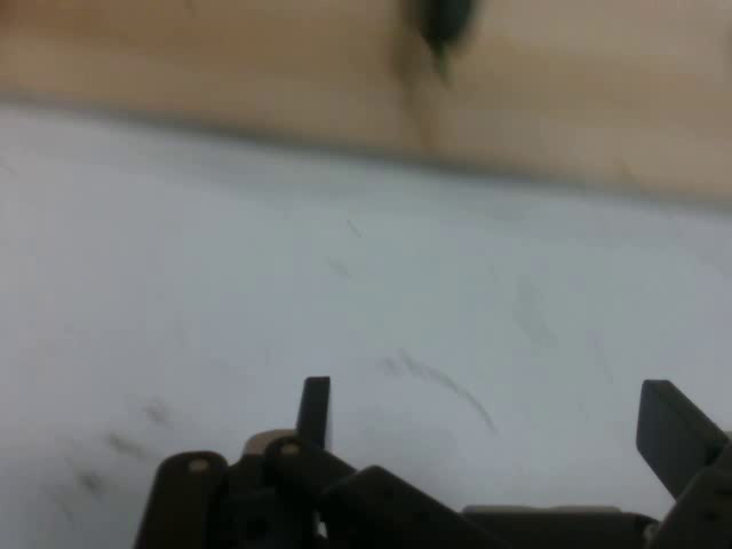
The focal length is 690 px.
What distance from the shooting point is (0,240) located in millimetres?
283

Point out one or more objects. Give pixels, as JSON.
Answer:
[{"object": "board", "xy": [229, 69]}]
